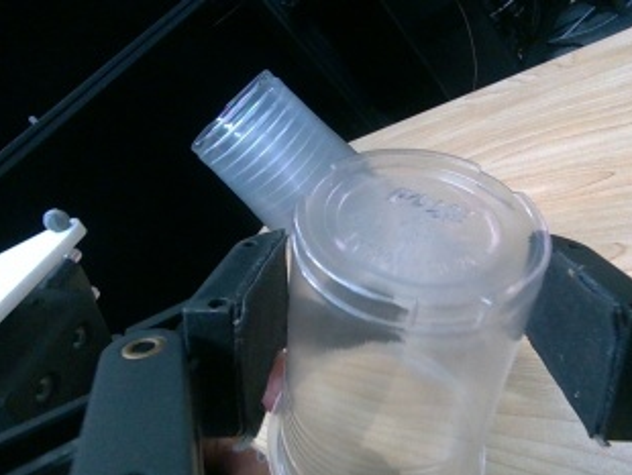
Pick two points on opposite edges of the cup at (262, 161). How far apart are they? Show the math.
Physical span ≈ 4.8 cm
Endpoints: (235, 190), (310, 112)
Span in pixels = sqrt((310 - 235)^2 + (190 - 112)^2) = 108 px
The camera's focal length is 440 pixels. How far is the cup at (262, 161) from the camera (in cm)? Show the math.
Distance = focal length * physical span / span in pixels = 440 * 4.8 / 108 = 19.6 cm
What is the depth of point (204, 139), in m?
0.191
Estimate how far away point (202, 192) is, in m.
1.271
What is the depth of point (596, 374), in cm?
7.7
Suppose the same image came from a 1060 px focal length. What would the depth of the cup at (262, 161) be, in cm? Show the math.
Distance = focal length * physical span / span in pixels = 1060 * 4.8 / 108 = 47.1 cm
